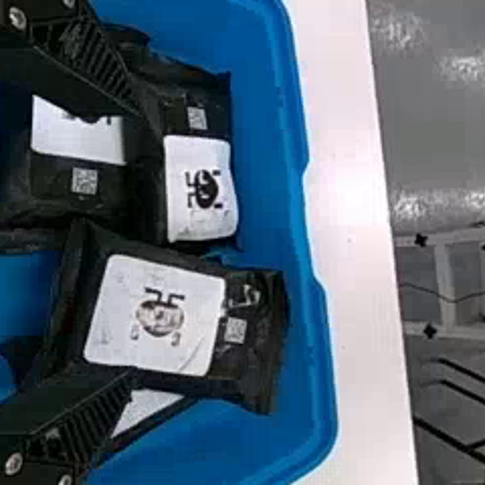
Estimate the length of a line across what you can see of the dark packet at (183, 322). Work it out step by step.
Real size ~ 13.3 cm
Edge pixels: (57, 300), (284, 340)
Apparent size = sqrt((284 - 57)**2 + (340 - 300)**2) = 230 px
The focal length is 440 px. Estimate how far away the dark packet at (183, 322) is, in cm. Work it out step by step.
Depth = focal length * real size / apparent size = 440 * 13.3 / 230 = 25.4 cm
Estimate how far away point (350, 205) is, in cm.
44.5
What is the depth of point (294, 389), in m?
0.31
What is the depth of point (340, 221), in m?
0.43
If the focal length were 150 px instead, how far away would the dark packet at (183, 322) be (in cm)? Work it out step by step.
Depth = focal length * real size / apparent size = 150 * 13.3 / 230 = 8.7 cm
